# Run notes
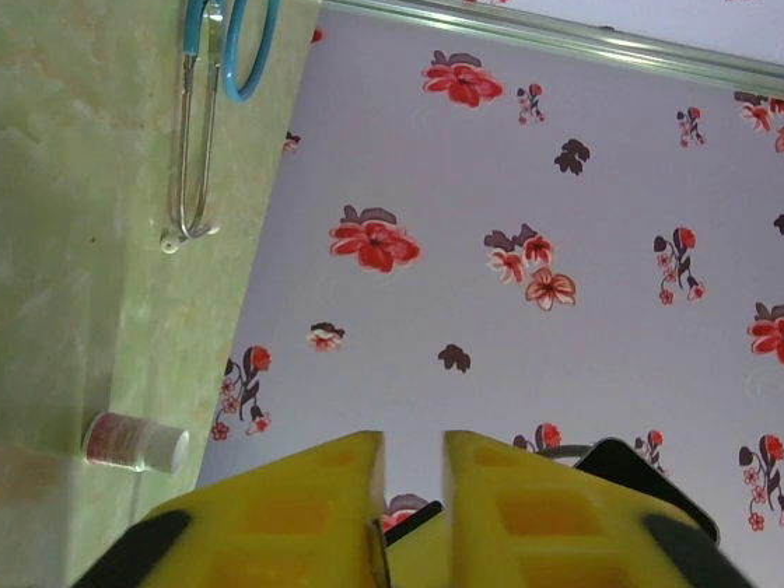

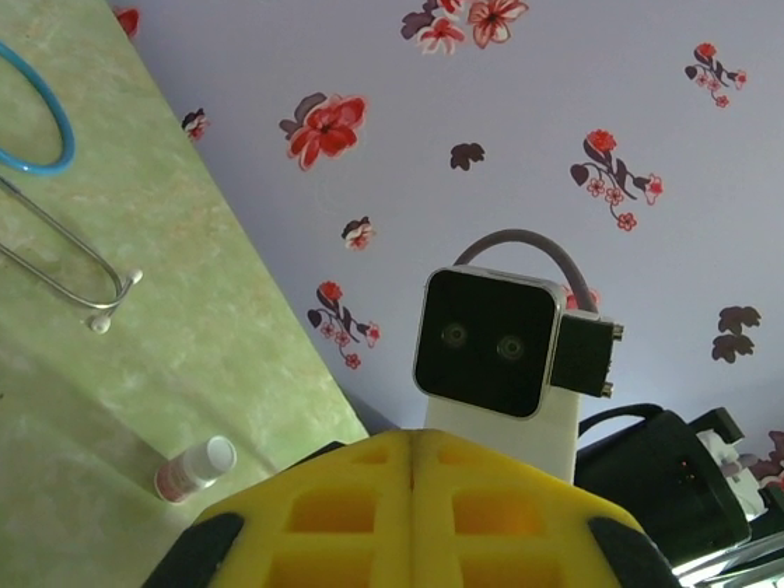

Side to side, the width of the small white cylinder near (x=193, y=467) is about 2.7 centimetres.
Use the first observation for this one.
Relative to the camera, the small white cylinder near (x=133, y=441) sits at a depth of 30.7 centimetres.
